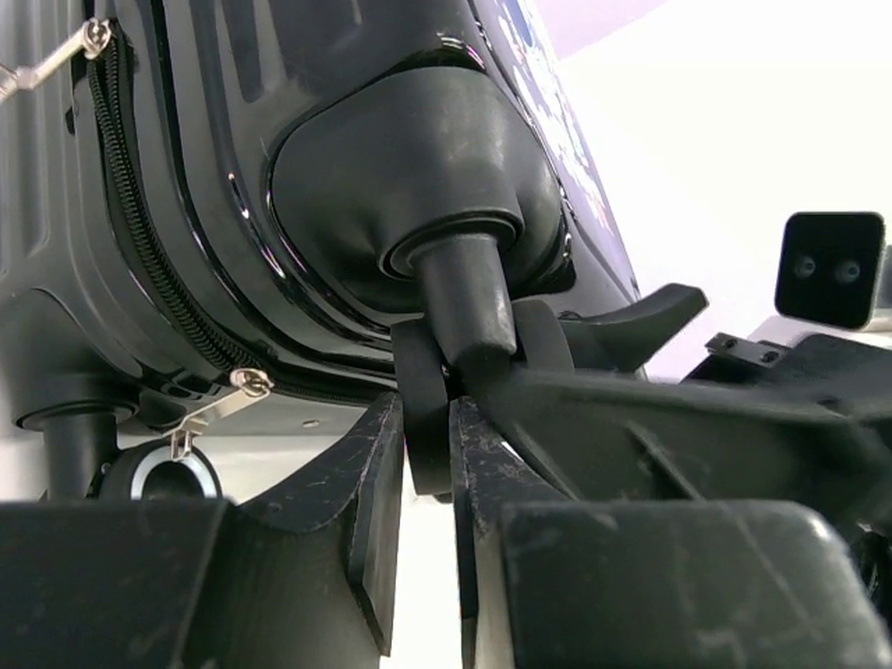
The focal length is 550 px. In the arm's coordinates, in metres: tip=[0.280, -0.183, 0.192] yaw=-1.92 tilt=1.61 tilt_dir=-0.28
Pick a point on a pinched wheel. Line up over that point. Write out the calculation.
Pinched wheel: at (424, 418)
Going straight down, the gripper lands at: (428, 401)
Gap right in the picture: about -0.012 m
Gap up in the picture: about -0.016 m
Picture right, in the arm's axes = (cos(yaw), sin(yaw)) = (cos(-1.92), sin(-1.92)) = (-0.342, -0.940)
Picture up, in the arm's axes = (-sin(yaw), cos(yaw)) = (0.940, -0.342)
Move = gap right * picture right + gap up * picture up = -0.012 * (-0.342, -0.940) + (-0.016) * (0.940, -0.342) = (-0.011, 0.017) m
Target = tip + move = (0.280, -0.183) + (-0.011, 0.017) = (0.269, -0.166) m
Length of the move = sqrt((-0.011)^2 + 0.017^2) = 0.02025 m
Lined up already (within 0.02 m)? 0.02025 >= 0.02, so no
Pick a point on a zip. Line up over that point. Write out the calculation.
Zip: at (140, 237)
Going straight down, the gripper lands at: (428, 401)
Gap right in the picture: about -0.071 m
Gap up in the picture: about 0.023 m
Picture right, in the arm's axes = (cos(yaw), sin(yaw)) = (cos(-1.92), sin(-1.92)) = (-0.342, -0.940)
Picture up, in the arm's axes = (-sin(yaw), cos(yaw)) = (0.940, -0.342)
Move = gap right * picture right + gap up * picture up = -0.071 * (-0.342, -0.940) + 0.023 * (0.940, -0.342) = (0.046, 0.059) m
Target = tip + move = (0.280, -0.183) + (0.046, 0.059) = (0.326, -0.124) m
Length of the move = sqrt(0.046^2 + 0.059^2) = 0.075 m
Lined up already (within 0.02 m)? 0.075 >= 0.02, so no
